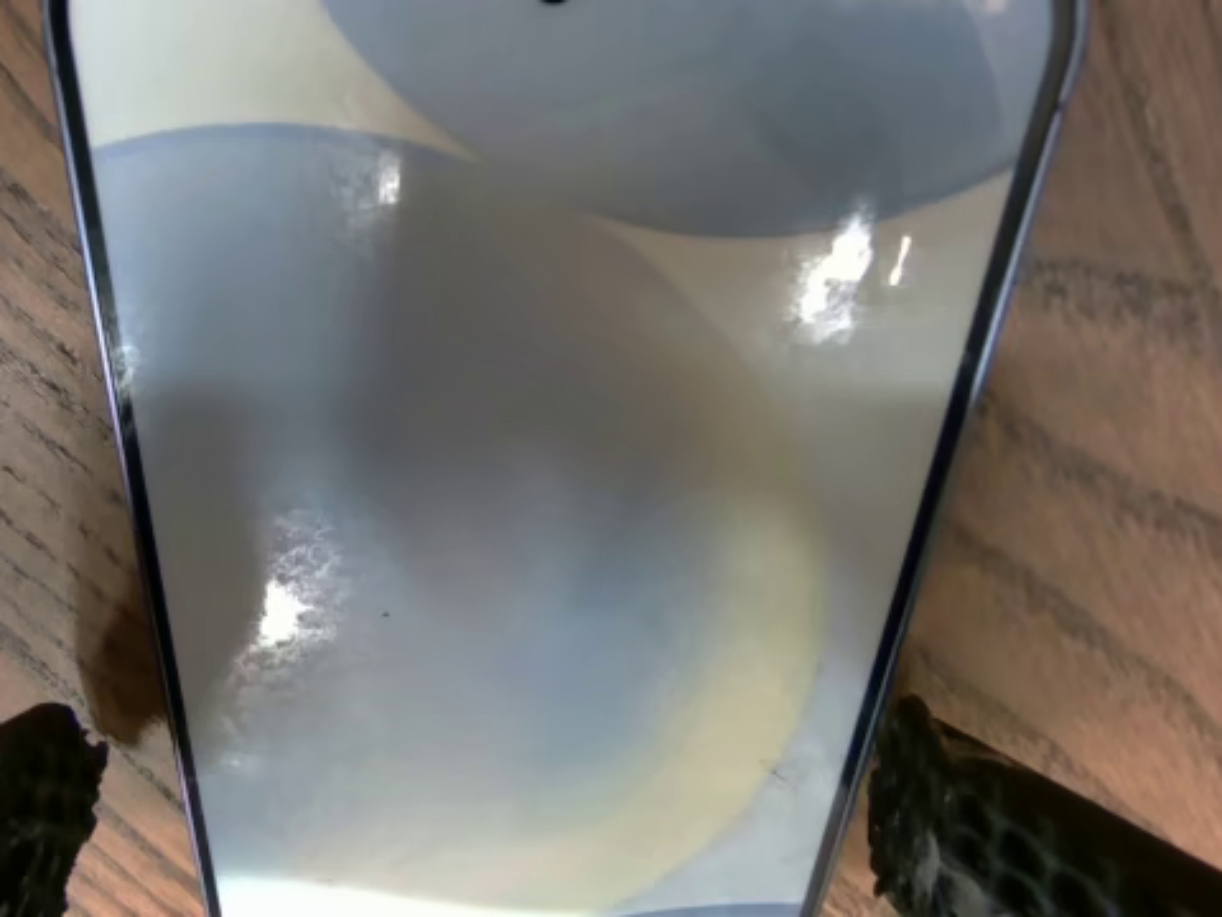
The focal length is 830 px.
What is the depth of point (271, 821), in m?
0.096
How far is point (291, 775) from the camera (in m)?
0.093
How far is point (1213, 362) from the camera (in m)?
0.078
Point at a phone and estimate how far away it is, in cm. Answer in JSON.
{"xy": [551, 263], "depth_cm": 6.8}
